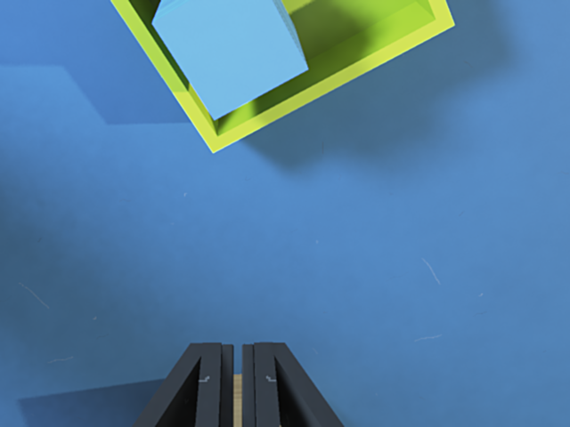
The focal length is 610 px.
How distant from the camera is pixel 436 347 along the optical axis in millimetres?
366

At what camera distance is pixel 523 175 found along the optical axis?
0.31m

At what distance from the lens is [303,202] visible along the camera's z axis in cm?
30.5

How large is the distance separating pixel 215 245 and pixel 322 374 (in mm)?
115

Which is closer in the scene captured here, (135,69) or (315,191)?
(135,69)

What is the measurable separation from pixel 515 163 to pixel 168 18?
7.40 inches

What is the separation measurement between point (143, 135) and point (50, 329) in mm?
135

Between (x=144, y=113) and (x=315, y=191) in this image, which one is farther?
(x=315, y=191)

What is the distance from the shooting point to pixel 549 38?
27.1cm

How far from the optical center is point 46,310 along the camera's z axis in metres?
0.33

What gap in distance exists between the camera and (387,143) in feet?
0.96

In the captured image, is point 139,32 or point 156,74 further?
point 156,74

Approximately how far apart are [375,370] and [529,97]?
0.595 ft

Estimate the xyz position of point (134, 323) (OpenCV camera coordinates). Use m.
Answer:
(-0.085, 0.062, 0.340)

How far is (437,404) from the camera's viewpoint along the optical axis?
393 millimetres

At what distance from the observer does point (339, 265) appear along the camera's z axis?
328mm

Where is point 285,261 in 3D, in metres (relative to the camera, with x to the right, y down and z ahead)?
(0.000, 0.026, 0.324)
